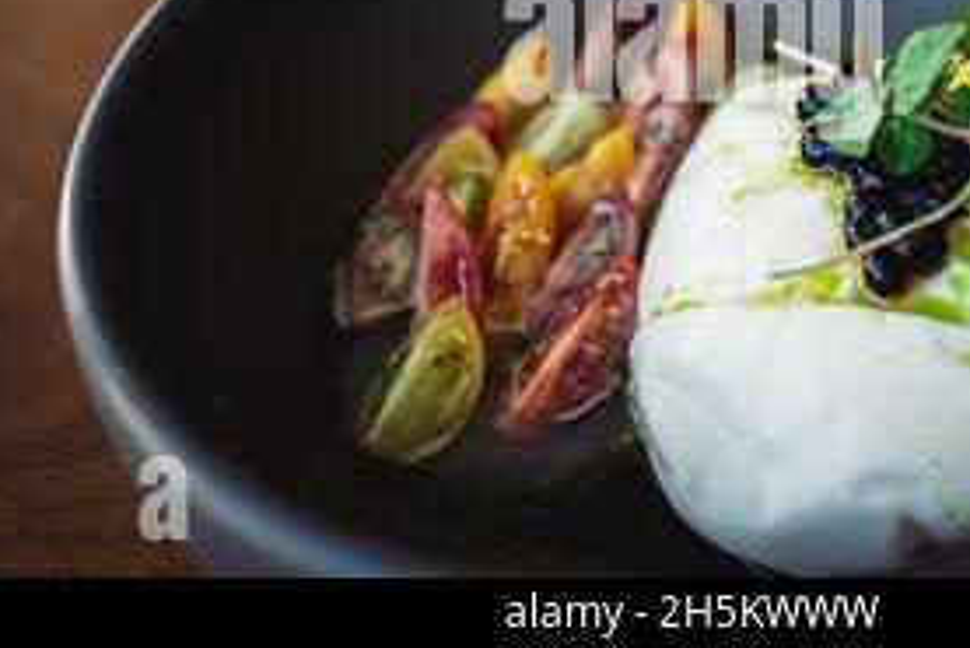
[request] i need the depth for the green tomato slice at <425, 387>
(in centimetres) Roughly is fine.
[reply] 40 centimetres
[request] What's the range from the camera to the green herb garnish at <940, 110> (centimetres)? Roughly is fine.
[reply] 39 centimetres
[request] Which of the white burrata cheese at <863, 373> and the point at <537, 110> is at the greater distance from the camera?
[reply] The point at <537, 110>
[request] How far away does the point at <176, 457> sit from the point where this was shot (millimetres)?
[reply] 346 millimetres
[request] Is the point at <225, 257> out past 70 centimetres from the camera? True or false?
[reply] False
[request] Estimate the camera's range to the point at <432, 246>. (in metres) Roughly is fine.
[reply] 0.42 metres
